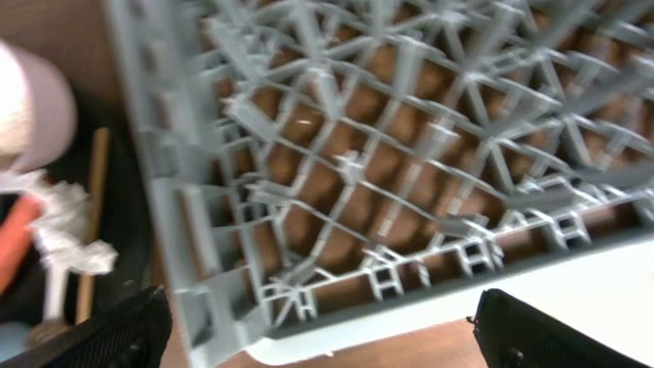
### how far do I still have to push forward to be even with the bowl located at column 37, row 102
roughly 7.3 inches

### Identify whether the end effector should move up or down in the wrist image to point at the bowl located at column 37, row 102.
up

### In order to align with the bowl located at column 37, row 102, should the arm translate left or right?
left

